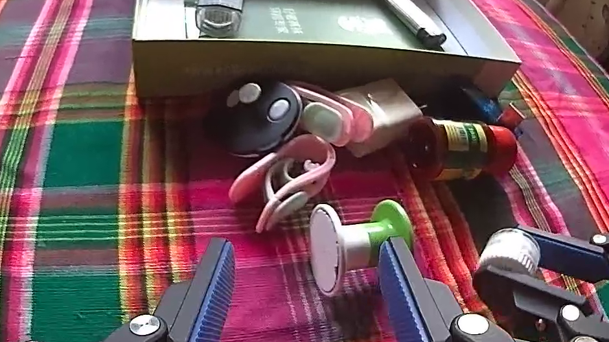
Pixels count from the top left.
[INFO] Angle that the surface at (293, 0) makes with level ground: 1 deg
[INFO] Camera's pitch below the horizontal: 51 deg
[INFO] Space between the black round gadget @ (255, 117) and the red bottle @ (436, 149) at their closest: 2 in
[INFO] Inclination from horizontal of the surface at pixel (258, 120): 30 deg
